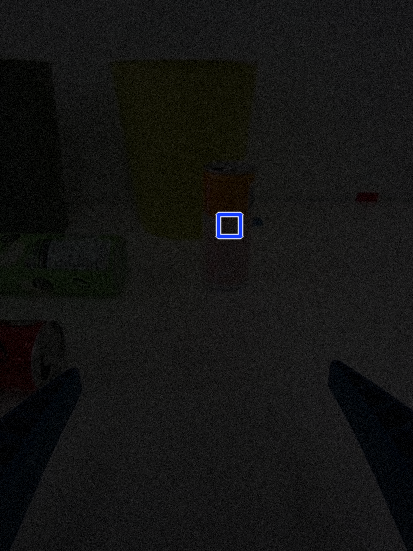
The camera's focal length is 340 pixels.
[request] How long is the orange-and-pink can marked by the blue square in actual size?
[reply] close to 13.9 cm
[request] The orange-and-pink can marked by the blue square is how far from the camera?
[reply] Depth: 33.9 cm.
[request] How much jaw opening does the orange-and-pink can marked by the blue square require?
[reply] Something like 5.0 cm.
